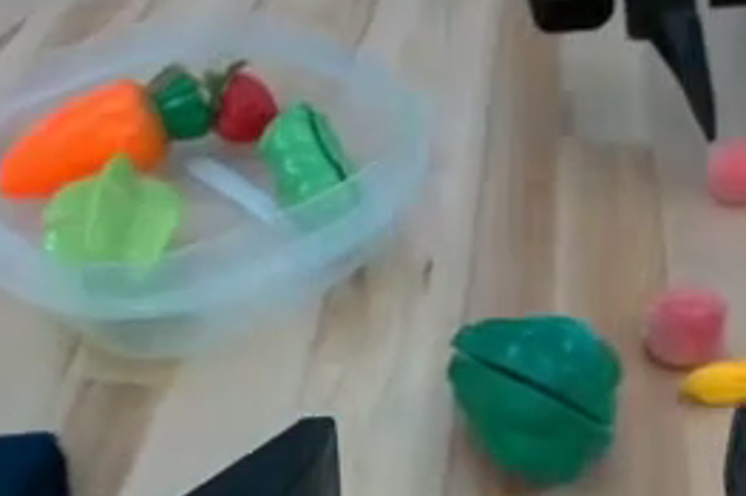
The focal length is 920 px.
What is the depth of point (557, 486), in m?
0.282
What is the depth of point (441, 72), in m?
0.488
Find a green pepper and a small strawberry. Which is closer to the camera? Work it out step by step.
Green pepper: pixel (531, 369), depth ≈ 26.6 cm
Small strawberry: pixel (242, 97), depth ≈ 40.6 cm
Depths: 26.6 < 40.6
Answer: green pepper
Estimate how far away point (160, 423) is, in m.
0.300
